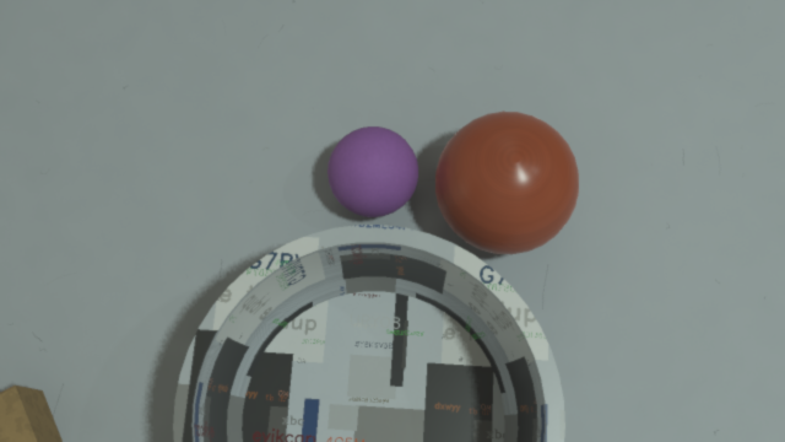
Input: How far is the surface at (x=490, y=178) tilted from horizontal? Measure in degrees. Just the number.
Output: 24
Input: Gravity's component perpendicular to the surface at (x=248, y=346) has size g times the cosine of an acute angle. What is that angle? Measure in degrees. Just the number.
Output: 80
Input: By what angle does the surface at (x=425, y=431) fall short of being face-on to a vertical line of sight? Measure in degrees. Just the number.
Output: 0
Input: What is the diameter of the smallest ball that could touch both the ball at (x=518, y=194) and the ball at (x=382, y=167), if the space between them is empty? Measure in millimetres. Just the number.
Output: 6
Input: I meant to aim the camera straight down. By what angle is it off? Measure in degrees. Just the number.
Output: 16
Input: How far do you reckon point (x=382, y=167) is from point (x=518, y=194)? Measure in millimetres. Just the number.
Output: 42
